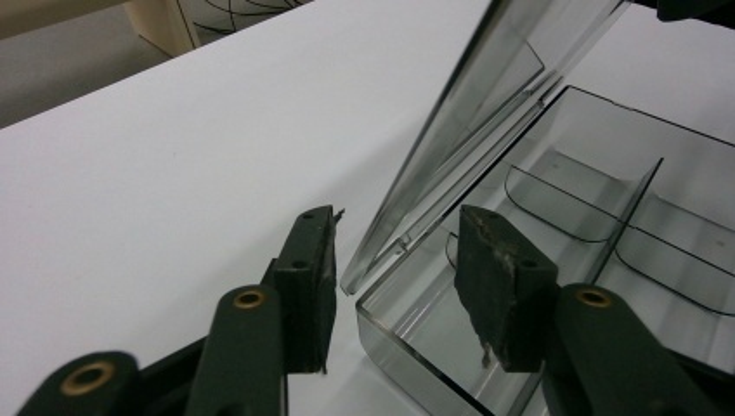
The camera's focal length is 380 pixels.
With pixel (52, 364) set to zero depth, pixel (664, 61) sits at 17.4 cm.
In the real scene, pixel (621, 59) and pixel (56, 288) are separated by 44.4 cm, point to point.
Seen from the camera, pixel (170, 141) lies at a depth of 25.7 cm.
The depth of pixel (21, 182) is 23.0 cm.
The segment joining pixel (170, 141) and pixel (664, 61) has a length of 41.6 cm.
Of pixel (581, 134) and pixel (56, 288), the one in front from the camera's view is pixel (56, 288).
